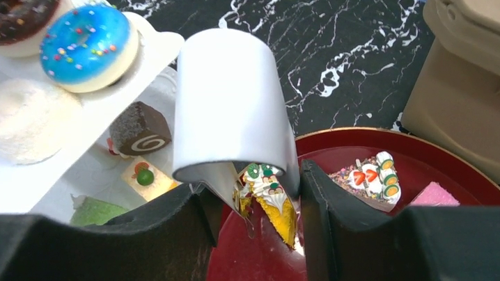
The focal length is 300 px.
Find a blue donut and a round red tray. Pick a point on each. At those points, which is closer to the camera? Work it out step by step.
Blue donut: pixel (87, 39), depth: about 19.9 cm
Round red tray: pixel (255, 266), depth: about 27.1 cm
Depths: 19.9 < 27.1
Closer to the camera: blue donut
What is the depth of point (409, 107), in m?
0.287
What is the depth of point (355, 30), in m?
0.392
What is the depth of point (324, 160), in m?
0.308
